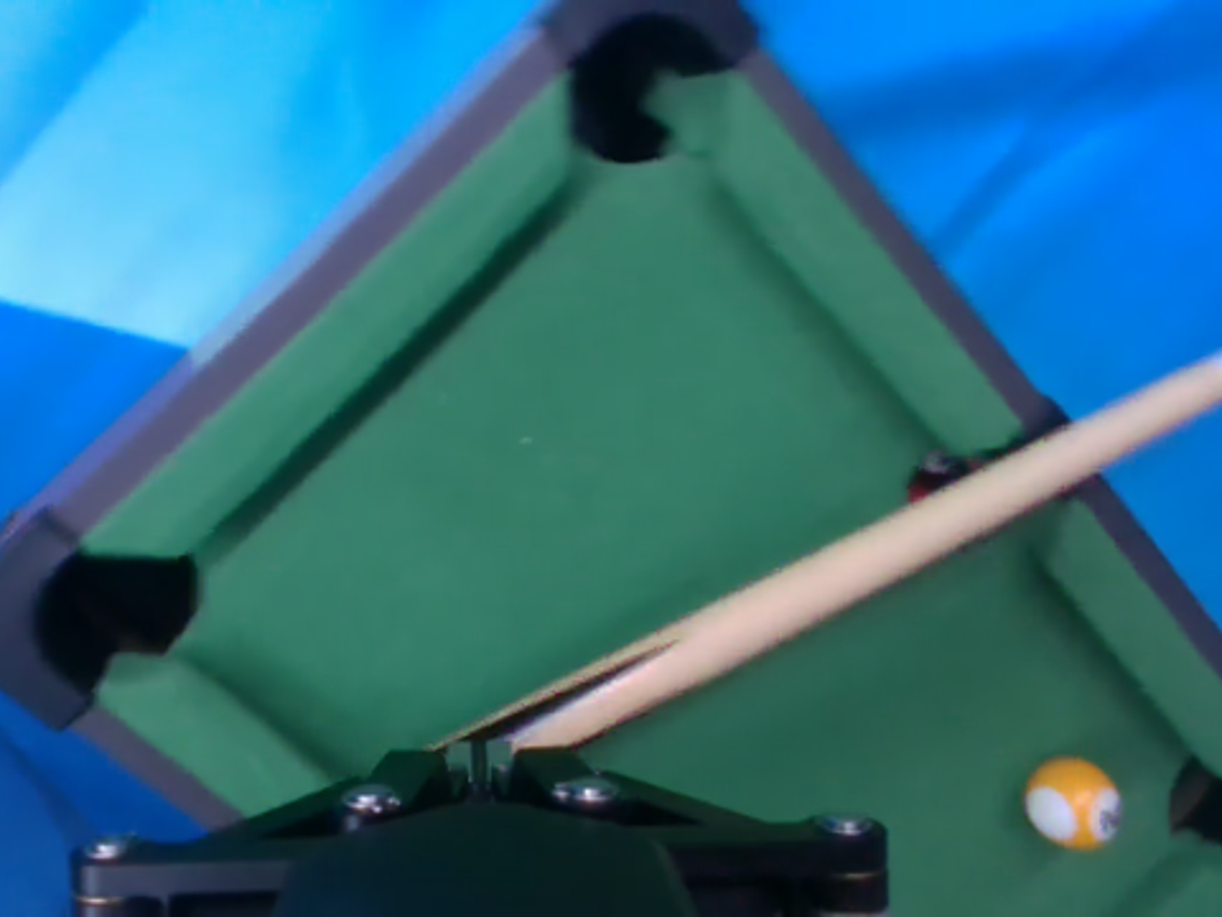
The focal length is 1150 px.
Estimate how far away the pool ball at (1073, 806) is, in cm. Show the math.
Real span ≈ 2.6 cm
Opposite edges: (1073, 757), (1073, 849)
Span in pixels = 849 - 757 = 92 px
Distance = focal length · real span / span in pixels = 1150 · 2.6 / 92 = 32.5 cm
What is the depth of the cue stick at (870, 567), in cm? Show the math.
Real span ≈ 1.6 cm
Opposite edges: (852, 533), (881, 589)
Span in pixels = √((881 - 852)² + (589 - 533)²) = 63 px
Distance = focal length · real span / span in pixels = 1150 · 1.6 / 63 = 29.2 cm
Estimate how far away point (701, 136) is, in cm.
28.0
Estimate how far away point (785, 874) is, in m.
0.12
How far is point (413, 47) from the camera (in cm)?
31.7
